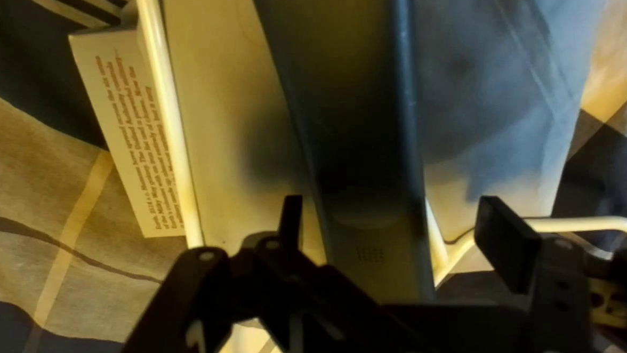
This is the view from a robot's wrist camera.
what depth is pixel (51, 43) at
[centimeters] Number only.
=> 19.3
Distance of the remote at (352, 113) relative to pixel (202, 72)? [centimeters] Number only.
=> 6.1
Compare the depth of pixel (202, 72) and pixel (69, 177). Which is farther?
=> pixel (69, 177)
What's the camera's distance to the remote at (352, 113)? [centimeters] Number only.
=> 14.0
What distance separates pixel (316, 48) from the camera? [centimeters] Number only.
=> 12.8
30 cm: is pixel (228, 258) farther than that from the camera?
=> No
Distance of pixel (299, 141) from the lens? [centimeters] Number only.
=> 15.2
